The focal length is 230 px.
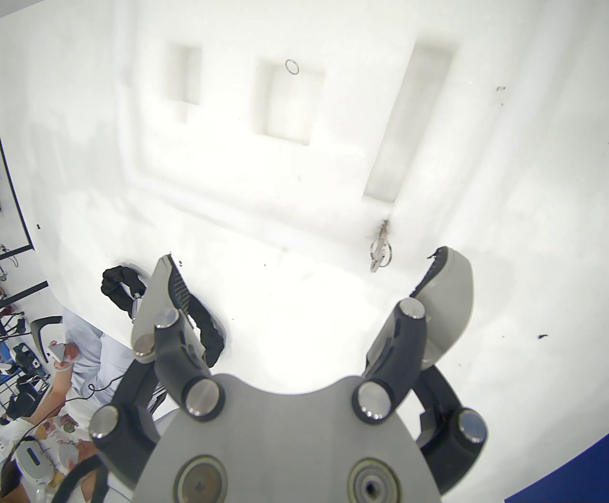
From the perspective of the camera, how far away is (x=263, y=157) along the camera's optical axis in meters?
0.178

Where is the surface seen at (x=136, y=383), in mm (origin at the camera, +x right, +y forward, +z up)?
(-56, 76, -49)

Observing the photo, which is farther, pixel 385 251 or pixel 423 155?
pixel 385 251

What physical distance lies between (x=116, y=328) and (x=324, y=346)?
0.463 metres

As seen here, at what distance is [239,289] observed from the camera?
11.41 inches

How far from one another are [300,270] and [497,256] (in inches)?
6.86

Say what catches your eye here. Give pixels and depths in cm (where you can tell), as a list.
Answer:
- loose thin ring (292, 67)
- small silver key (380, 248): 17.0 cm

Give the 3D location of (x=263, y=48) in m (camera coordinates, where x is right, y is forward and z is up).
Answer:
(-0.024, 0.149, 0.132)

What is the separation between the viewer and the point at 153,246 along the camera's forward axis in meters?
0.319

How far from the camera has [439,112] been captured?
0.423 ft

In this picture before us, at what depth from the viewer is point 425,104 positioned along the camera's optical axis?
13.0cm

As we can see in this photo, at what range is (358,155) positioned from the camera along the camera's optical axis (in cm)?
15.5

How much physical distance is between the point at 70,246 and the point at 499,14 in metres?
0.631

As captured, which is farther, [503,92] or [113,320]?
[113,320]

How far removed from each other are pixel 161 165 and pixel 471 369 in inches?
14.33

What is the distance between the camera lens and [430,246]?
0.156 meters

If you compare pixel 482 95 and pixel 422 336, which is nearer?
pixel 422 336

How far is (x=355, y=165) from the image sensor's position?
0.159m
